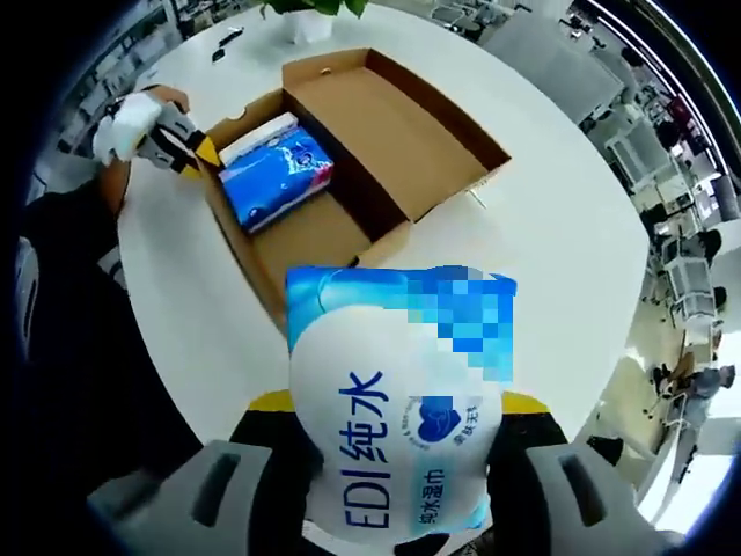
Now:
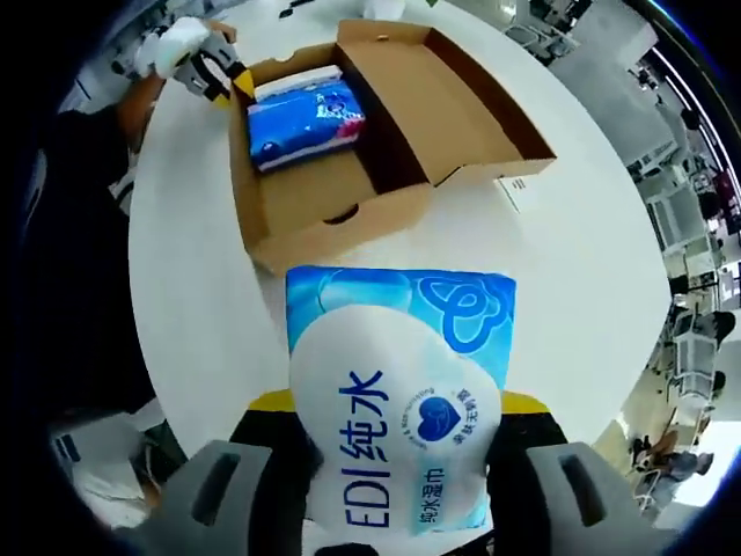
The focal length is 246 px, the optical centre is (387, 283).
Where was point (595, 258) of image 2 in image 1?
[565, 226]
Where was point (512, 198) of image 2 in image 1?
[478, 197]
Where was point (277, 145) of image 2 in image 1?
[261, 208]
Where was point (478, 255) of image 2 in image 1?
[460, 259]
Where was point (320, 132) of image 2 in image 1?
[296, 187]
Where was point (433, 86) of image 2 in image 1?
[386, 115]
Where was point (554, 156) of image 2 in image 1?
[512, 157]
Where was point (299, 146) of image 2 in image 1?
[280, 204]
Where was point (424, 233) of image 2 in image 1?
[410, 253]
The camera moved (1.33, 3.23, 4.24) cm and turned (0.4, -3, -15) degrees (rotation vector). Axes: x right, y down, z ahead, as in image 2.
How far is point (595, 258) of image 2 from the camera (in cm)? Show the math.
Match in image 1: (565, 226)
Lens distortion: too large to triangulate
Depth by eye ≈ 31.8 cm
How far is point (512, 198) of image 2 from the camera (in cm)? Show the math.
Match in image 1: (478, 197)
Lens distortion: too large to triangulate
Depth by eye ≈ 30.5 cm
